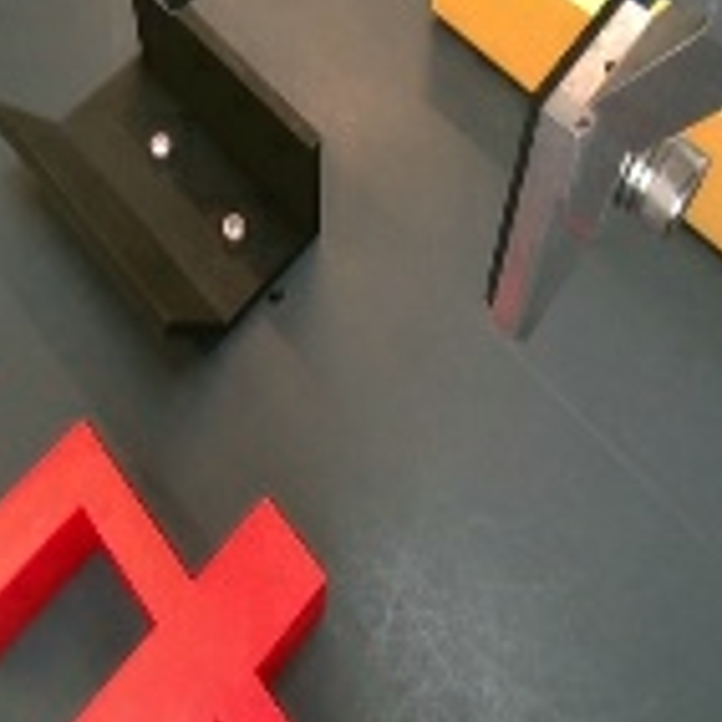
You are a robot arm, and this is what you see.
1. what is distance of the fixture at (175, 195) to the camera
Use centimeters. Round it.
Maybe 35 cm.
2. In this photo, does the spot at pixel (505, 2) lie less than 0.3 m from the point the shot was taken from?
no
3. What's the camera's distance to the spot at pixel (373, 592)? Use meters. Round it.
Estimated at 0.30 m.
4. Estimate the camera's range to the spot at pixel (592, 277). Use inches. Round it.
Depth: 14 in.
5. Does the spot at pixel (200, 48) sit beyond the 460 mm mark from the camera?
no
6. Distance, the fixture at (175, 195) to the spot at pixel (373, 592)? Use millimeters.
Approximately 158 mm.
